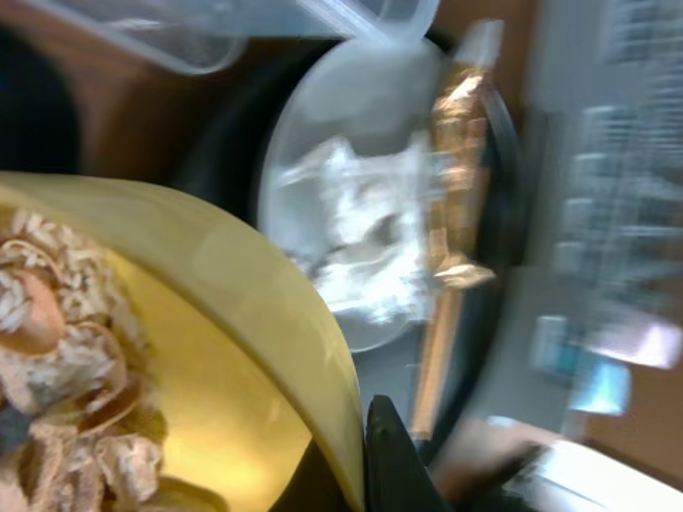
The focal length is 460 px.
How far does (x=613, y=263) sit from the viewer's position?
0.387 m

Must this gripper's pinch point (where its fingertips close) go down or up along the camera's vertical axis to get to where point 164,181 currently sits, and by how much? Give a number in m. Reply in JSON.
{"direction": "up", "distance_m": 0.066}

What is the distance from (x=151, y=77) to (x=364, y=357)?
0.218 metres

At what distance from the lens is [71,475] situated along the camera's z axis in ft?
0.406

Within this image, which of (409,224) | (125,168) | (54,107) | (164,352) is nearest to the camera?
(164,352)

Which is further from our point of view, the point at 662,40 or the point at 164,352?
the point at 662,40

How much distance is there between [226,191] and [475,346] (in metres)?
0.312

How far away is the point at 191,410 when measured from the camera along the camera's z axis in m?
0.126

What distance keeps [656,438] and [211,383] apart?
1.052 metres

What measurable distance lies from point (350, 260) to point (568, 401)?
28.0 cm

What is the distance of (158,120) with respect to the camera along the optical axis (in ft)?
0.638

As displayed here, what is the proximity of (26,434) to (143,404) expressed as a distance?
28 mm

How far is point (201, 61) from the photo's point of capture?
195 mm

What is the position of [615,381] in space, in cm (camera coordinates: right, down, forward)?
(28.3, 13.0, 46.0)

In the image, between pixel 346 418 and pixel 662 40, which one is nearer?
pixel 346 418

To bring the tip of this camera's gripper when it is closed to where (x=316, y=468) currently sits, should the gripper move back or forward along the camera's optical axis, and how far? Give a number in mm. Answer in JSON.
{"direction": "back", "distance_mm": 30}

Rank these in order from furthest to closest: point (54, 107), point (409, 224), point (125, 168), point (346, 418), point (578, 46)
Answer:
1. point (578, 46)
2. point (409, 224)
3. point (125, 168)
4. point (54, 107)
5. point (346, 418)

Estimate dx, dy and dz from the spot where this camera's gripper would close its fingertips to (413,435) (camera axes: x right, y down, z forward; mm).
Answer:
(58, 121, 298)

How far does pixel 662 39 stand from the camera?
0.353 m

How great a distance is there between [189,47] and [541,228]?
345 mm

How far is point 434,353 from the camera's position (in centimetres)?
38.7

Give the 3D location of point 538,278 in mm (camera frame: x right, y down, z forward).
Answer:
(185, 21, 425)

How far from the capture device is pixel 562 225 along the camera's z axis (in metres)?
0.411

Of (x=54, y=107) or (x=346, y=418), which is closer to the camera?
(x=346, y=418)

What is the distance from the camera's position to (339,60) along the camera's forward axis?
233 millimetres

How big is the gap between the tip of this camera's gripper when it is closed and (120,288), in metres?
0.067

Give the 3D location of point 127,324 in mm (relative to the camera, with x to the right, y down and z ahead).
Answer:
(-54, 18, 120)
